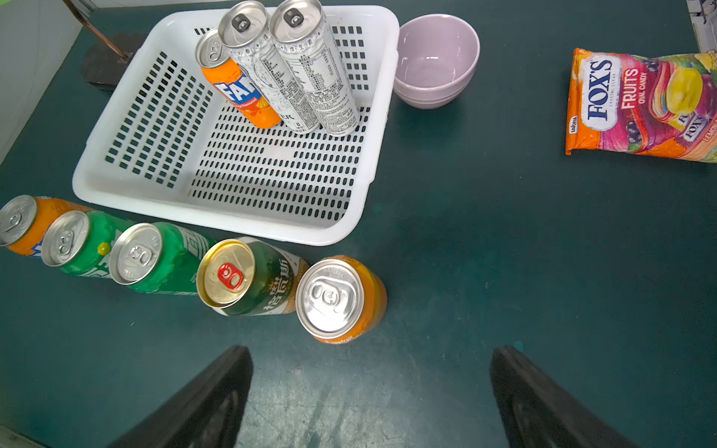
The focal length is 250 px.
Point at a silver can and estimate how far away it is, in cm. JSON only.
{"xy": [300, 30], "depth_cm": 23.8}
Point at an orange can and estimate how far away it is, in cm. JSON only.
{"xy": [230, 81], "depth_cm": 30.2}
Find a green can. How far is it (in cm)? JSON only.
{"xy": [83, 234], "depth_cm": 25.4}
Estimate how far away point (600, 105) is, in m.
0.30
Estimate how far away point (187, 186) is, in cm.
39.2
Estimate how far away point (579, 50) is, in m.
0.34
